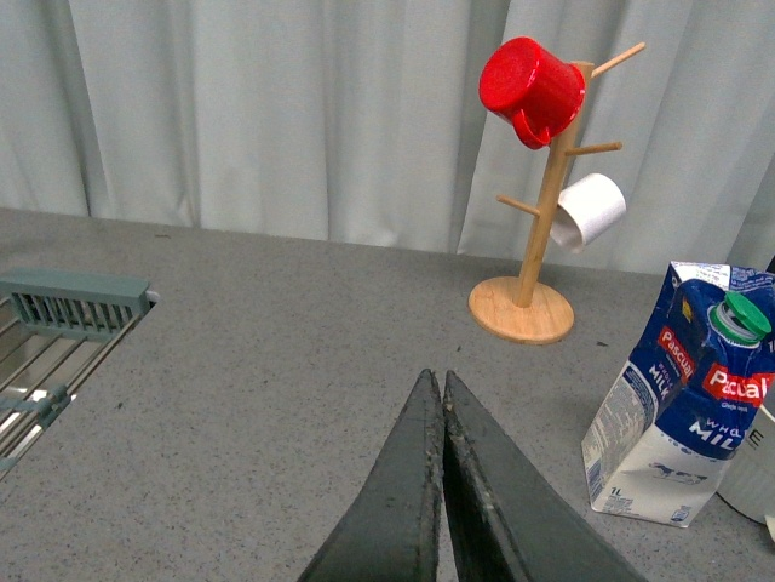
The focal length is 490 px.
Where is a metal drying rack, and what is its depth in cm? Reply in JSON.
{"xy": [56, 332], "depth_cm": 61.8}
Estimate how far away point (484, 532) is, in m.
0.07
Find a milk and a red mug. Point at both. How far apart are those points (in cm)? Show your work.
Milk: pixel (684, 394), depth ≈ 30.3 cm
Red mug: pixel (528, 90), depth ≈ 40.6 cm
Offset across the image ≈ 24.6 cm
Depth offset = 40.6 - 30.3 = 10.3 cm
Straight-line distance = √(offset across the image² + depth offset²) = √(24.6² + 10.3²) = 26.7 cm
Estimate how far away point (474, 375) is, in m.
0.52
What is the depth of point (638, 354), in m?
0.37
